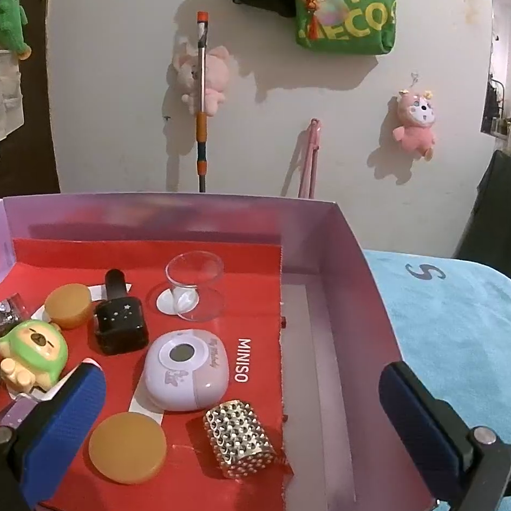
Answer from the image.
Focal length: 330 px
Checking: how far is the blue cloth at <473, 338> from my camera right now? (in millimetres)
214mm
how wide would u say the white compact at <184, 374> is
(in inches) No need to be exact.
2in
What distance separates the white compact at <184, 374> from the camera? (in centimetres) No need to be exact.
16cm
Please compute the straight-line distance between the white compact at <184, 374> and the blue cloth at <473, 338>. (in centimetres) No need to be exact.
22cm
